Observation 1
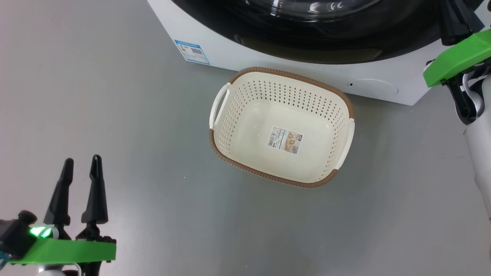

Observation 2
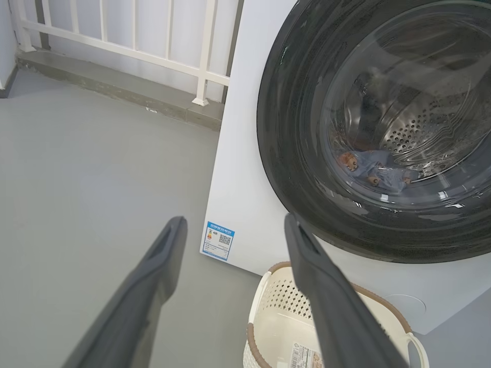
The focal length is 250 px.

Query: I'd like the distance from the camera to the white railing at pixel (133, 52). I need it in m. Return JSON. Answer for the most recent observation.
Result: {"estimate_m": 1.071}
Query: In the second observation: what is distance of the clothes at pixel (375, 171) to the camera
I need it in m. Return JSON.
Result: {"estimate_m": 0.459}
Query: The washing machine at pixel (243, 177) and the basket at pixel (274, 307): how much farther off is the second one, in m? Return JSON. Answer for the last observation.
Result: {"estimate_m": 0.079}
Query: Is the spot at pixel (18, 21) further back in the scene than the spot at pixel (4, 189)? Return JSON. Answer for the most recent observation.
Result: {"estimate": true}
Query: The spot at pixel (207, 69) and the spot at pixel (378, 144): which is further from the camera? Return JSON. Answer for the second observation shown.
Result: {"estimate": "spot at pixel (207, 69)"}
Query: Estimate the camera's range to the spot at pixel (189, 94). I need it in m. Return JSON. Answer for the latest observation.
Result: {"estimate_m": 1.213}
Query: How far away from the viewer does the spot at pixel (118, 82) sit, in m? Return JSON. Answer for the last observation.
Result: {"estimate_m": 1.168}
